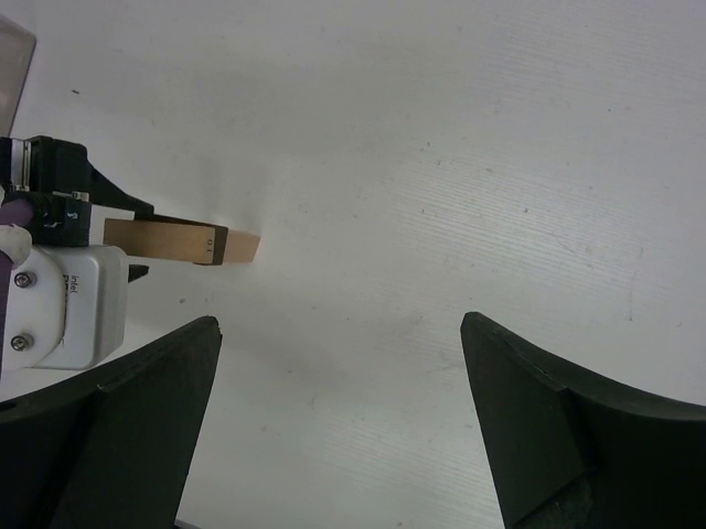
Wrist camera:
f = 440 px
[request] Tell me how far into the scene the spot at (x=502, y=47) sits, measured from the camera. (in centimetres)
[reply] 37 centimetres
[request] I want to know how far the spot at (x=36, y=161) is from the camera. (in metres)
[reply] 0.18 metres
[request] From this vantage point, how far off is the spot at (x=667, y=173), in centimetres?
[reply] 35 centimetres
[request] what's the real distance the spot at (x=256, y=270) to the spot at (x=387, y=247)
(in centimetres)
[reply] 12 centimetres
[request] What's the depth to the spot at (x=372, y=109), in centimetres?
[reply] 39 centimetres
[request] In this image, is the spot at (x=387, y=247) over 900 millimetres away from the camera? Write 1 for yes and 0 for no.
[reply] 0
